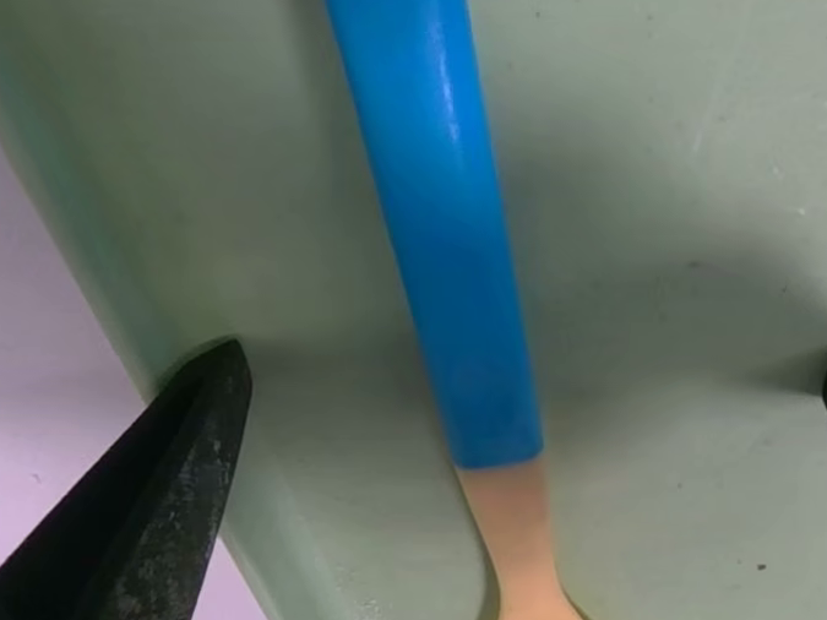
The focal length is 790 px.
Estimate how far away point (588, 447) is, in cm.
13.8
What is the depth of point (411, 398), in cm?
13.0
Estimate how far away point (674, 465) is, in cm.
14.0
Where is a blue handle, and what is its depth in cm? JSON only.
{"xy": [398, 4], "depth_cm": 9.2}
